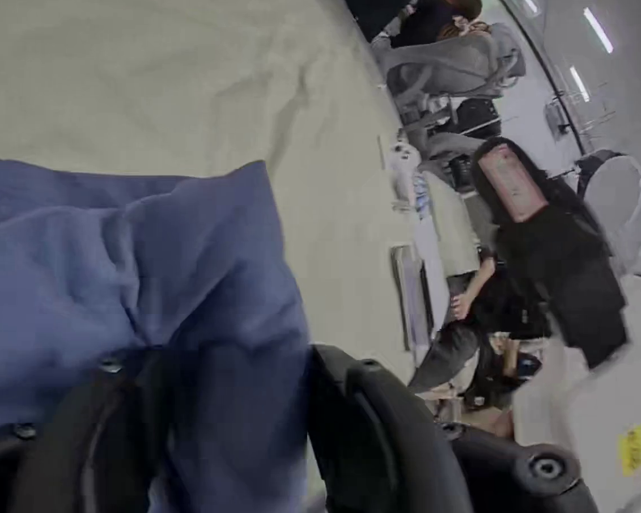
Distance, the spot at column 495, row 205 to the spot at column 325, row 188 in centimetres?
21.3cm
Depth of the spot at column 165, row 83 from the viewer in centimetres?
17.9cm
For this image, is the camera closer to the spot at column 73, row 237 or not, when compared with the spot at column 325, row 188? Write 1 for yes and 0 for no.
1
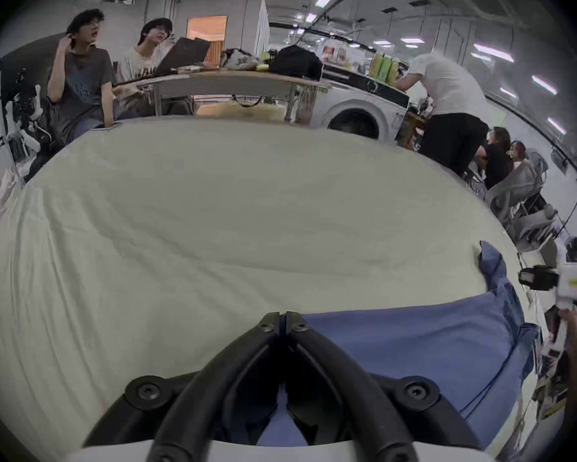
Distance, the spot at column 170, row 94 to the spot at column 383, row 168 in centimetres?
108.5cm
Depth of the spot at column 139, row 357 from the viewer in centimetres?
11.0cm
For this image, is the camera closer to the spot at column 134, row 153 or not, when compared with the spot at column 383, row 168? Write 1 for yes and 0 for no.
1
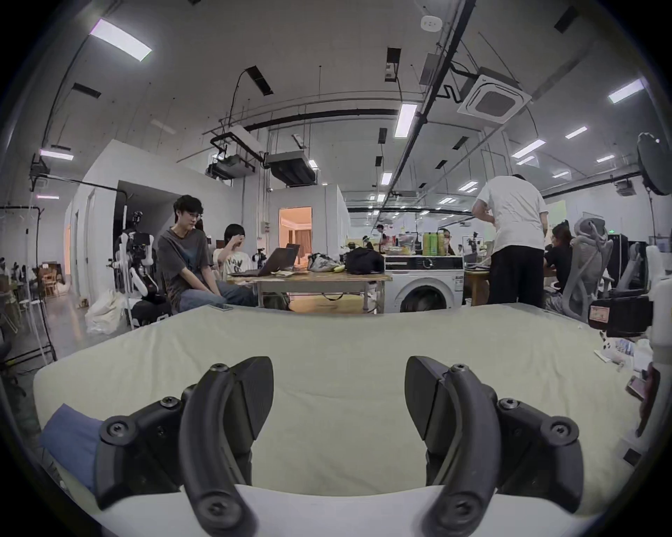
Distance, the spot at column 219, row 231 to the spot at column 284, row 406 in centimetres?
567.2cm
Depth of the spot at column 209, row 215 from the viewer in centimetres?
448.1cm
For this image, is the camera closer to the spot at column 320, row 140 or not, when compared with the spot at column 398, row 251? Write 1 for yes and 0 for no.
0
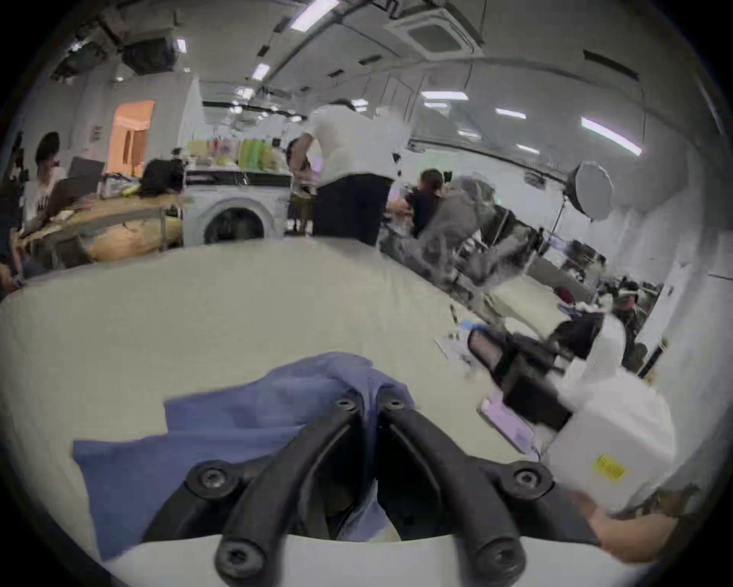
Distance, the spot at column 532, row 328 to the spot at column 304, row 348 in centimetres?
140.7cm
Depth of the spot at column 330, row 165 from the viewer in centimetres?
95.4cm
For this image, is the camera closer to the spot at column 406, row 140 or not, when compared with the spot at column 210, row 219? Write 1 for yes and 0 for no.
0
